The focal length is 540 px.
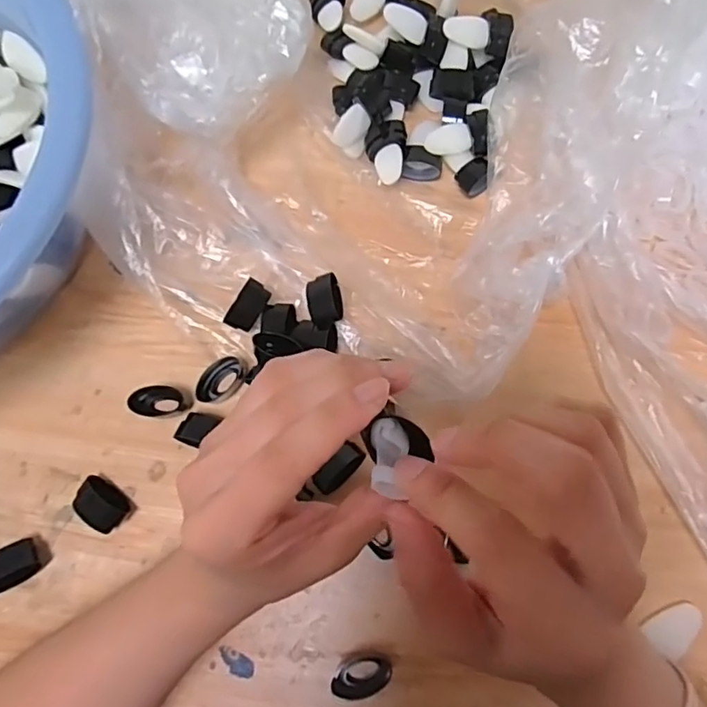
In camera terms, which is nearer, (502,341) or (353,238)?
(502,341)

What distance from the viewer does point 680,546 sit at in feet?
1.04

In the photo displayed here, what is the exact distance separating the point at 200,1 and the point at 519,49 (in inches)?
8.29

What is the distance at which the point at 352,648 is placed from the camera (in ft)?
1.07

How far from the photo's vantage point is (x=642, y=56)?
0.33 metres

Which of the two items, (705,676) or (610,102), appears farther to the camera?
(610,102)

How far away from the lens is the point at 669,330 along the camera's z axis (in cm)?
33.0

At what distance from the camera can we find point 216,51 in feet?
1.23

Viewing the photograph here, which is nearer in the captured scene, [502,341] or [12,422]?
[502,341]

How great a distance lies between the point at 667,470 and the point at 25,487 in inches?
15.73

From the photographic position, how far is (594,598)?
15.3 centimetres

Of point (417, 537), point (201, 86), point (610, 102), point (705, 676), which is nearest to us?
point (417, 537)

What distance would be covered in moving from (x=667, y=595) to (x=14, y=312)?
42.9 centimetres

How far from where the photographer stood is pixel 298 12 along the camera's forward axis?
35.0 cm

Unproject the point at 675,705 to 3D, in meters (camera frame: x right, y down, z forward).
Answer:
(0.132, 0.144, 0.210)

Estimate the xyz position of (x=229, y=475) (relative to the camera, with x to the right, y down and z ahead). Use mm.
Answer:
(-41, 41, 194)

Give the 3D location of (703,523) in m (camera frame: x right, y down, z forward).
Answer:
(0.215, 0.104, 0.309)

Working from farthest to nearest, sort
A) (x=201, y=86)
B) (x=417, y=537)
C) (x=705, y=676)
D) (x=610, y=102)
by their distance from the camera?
(x=201, y=86), (x=610, y=102), (x=705, y=676), (x=417, y=537)

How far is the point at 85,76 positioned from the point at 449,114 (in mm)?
232

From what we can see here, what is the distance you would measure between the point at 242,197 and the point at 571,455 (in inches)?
12.14

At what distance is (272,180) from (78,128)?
0.13 metres

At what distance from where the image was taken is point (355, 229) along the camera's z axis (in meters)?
0.39

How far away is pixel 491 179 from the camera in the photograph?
0.37 m
